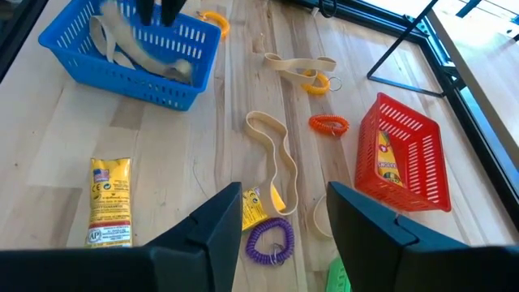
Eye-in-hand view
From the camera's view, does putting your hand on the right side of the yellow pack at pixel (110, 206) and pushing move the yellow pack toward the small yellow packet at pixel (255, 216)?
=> no
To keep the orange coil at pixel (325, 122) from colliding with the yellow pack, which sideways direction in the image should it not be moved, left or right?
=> left
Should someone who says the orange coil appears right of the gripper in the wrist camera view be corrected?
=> no
